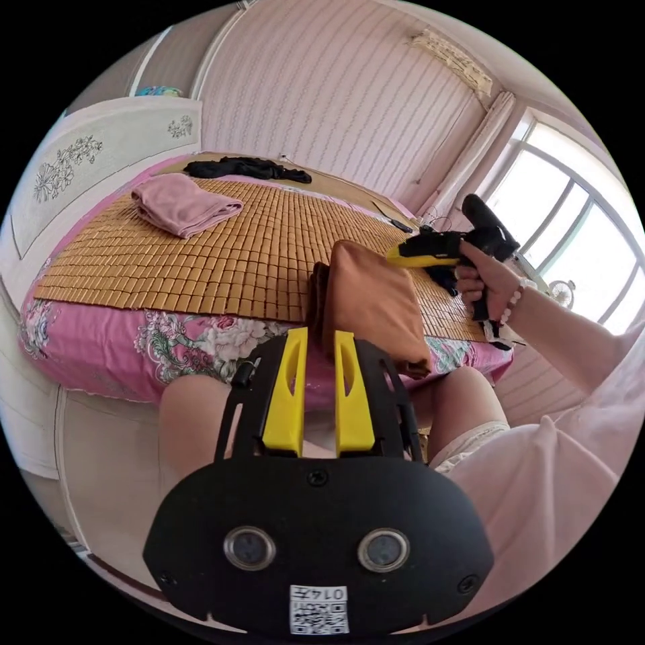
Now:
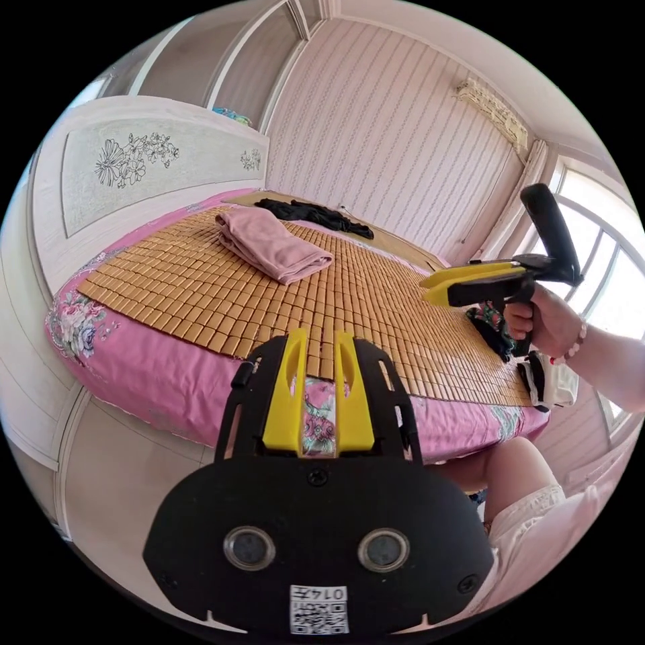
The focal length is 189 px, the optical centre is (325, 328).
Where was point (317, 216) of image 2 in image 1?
[245, 167]
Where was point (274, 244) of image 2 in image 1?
[178, 204]
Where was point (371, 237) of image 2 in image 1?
[307, 181]
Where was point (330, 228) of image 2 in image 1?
[258, 178]
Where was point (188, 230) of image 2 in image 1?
[114, 212]
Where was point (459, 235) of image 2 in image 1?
[413, 176]
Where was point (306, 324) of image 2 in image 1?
[196, 268]
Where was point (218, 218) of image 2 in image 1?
[133, 194]
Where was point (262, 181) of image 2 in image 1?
[197, 144]
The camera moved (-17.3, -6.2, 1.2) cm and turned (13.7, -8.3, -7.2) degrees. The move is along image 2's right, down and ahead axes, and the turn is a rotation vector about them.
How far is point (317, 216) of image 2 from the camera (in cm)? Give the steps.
Same point in image 1: (245, 167)
Lens distortion: too large to triangulate
Estimated depth ≈ 104.2 cm
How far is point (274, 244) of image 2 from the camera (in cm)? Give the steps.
Same point in image 1: (178, 204)
Lens distortion: too large to triangulate
Estimated depth ≈ 51.3 cm
